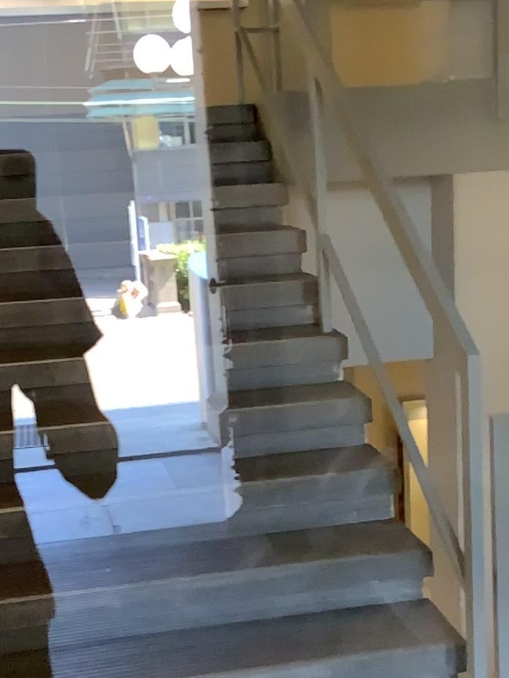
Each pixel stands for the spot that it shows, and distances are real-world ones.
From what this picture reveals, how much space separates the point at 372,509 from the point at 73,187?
6.90ft

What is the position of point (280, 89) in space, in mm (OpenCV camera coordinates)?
(100, -963, 4583)

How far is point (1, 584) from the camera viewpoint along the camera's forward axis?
144 centimetres

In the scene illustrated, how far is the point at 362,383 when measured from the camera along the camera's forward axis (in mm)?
3614

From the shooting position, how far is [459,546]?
2911 mm

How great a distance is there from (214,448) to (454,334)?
44.9 inches

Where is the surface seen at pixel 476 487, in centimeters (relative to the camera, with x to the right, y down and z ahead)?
(55, 36, 282)

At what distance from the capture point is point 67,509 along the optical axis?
3.34 meters

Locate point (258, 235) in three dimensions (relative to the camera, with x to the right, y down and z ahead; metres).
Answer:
(0.02, -0.39, 4.45)

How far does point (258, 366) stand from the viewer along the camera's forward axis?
12.8 feet

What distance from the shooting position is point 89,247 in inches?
177

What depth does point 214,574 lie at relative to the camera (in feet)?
10.4

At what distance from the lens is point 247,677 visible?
292cm

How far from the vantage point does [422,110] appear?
190 inches

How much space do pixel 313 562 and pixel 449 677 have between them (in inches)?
19.7
